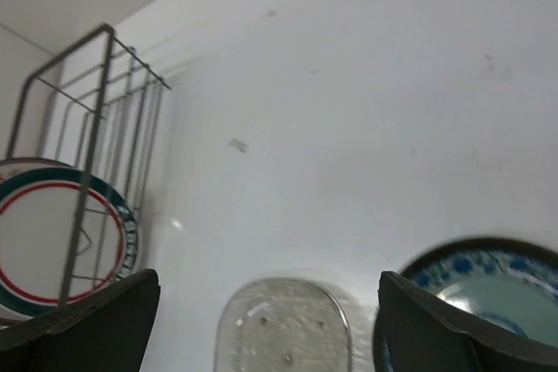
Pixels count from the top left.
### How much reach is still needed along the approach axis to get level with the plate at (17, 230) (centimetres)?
19.2 centimetres

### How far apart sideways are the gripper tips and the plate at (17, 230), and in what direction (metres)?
left: 0.293 metres

